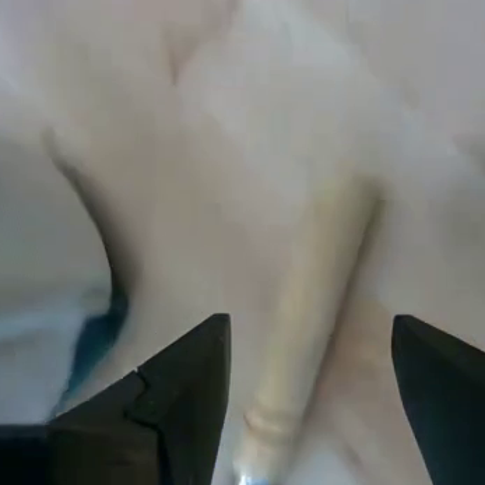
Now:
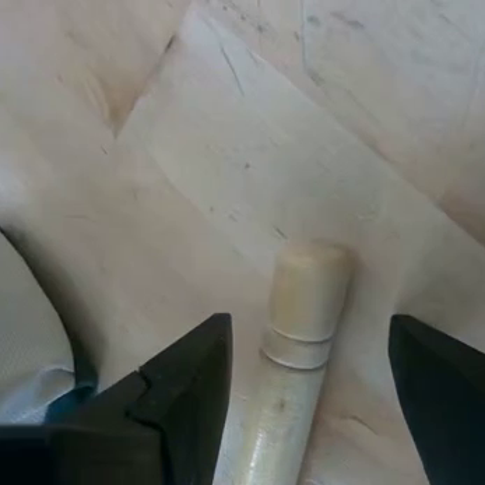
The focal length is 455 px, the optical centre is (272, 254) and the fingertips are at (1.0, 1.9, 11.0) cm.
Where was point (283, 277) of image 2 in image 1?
[312, 210]
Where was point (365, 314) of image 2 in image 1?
[388, 245]
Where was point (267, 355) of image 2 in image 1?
[289, 279]
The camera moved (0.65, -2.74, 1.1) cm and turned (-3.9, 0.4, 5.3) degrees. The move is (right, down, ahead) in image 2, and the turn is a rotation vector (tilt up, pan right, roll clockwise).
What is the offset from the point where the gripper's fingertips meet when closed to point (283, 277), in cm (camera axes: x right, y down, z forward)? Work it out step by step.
Match in image 1: (312, 210)
Lens distortion: small
With the camera's turn undone = (312, 210) rotated by (3.9, -0.4, -5.3) degrees = (303, 175)
Shift in y = 175 - 277 = -102 px
Pixels from centre = 175 - 254 = -79 px
Depth = (focal length · move down - pixels from centre · move ahead) / shift = (455 · (-2.74) - (-79) · 1.1) / (-102) = (-1246.7 - (-86.9)) / (-102) = -1159.8 / (-102) = 11.4 cm
Right of the camera = (x - centre x) · depth / focal length = (283 - 272) · 11.4 / 455 = 0.3 cm
Down from the camera = (y - centre y) · depth / focal length = (277 - 254) · 11.4 / 455 = 0.6 cm
Offset = (right, down, depth) - fingertips = (0.3, 0.6, 11.4) - (1.0, 1.9, 11.0) = (-0.7, -1.3, 0.4) cm
If I closed now, would that point be between the fingertips? maybe
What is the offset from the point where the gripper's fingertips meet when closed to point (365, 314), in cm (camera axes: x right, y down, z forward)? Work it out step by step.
Match in image 1: (388, 245)
Lens distortion: small
With the camera's turn undone = (388, 245) rotated by (3.9, -0.4, -5.3) degrees = (382, 203)
Shift in y = 203 - 314 = -111 px
Pixels from centre = 203 - 254 = -51 px
Depth = (focal length · move down - pixels from centre · move ahead) / shift = (455 · (-2.74) - (-51) · 1.1) / (-111) = (-1246.7 - (-56.1)) / (-111) = -1190.6 / (-111) = 10.7 cm
Right of the camera = (x - centre x) · depth / focal length = (365 - 272) · 10.7 / 455 = 2.2 cm
Down from the camera = (y - centre y) · depth / focal length = (314 - 254) · 10.7 / 455 = 1.4 cm
Offset = (right, down, depth) - fingertips = (2.2, 1.4, 10.7) - (1.0, 1.9, 11.0) = (1.2, -0.5, -0.3) cm
If I closed now, would that point be between the fingertips? yes
